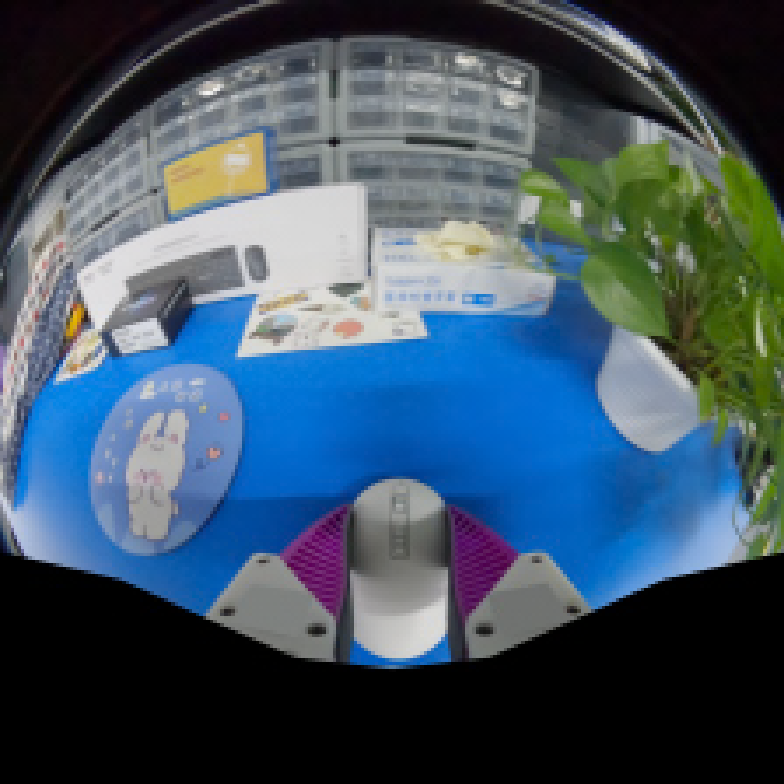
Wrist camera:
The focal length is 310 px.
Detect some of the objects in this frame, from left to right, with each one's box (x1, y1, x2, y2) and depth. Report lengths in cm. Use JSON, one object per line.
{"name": "white keyboard box", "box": [77, 182, 368, 329], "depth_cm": 33.5}
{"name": "round bunny mouse pad", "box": [91, 364, 242, 556], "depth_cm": 21.8}
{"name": "small black box", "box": [102, 280, 192, 357], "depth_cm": 28.0}
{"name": "yellow and blue box", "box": [161, 126, 280, 220], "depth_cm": 24.4}
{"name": "sticker sheet", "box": [238, 284, 427, 357], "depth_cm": 34.6}
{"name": "clear plastic drawer cabinet", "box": [276, 144, 336, 189], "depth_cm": 30.8}
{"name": "clear plastic drawer cabinet", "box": [336, 140, 528, 228], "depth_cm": 35.3}
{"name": "blue and white box", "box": [371, 228, 556, 315], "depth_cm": 31.6}

